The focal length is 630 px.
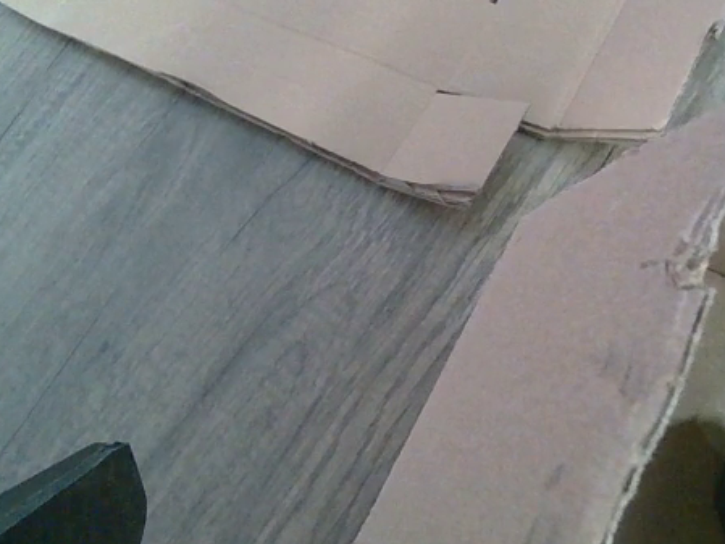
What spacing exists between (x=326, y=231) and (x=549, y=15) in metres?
0.166

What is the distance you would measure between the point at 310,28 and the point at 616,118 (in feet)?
0.597

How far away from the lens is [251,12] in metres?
0.375

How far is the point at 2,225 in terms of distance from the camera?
0.385 m

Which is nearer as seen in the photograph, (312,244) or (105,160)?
(312,244)

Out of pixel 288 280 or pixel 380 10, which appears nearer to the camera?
pixel 288 280

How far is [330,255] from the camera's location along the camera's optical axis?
1.063 feet

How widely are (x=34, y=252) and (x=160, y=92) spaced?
0.379ft

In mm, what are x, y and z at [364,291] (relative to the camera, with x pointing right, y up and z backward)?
(1, -9, -313)

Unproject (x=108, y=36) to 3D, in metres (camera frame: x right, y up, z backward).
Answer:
(-0.152, 0.143, -0.392)

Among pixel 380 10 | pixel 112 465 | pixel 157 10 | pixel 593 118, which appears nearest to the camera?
pixel 112 465

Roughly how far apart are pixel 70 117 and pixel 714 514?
40.4 centimetres

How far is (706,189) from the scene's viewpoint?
0.062m

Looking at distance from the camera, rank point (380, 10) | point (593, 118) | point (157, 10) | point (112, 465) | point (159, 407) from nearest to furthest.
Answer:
1. point (112, 465)
2. point (593, 118)
3. point (159, 407)
4. point (380, 10)
5. point (157, 10)

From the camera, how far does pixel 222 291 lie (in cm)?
33.4

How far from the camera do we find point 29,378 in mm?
349

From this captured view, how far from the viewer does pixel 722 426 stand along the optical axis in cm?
9.3

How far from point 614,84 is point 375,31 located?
136 millimetres

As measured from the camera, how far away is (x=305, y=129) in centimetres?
33.5

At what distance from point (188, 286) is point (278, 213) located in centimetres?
6.0

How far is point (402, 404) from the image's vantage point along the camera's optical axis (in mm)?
292

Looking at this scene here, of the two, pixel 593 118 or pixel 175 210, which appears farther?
pixel 175 210

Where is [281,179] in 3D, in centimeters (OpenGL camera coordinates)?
(-4.3, 5.0, -34.5)
